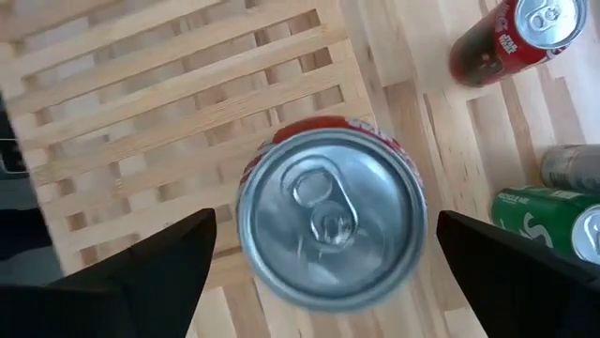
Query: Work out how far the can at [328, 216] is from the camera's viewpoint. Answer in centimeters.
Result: 8.6
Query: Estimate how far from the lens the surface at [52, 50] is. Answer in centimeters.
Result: 22.1
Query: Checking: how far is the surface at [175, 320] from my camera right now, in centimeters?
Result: 7.9
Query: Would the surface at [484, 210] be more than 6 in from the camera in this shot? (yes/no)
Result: yes
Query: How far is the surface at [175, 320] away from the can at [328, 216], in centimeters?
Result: 4.9
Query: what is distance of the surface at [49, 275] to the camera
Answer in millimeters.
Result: 1201
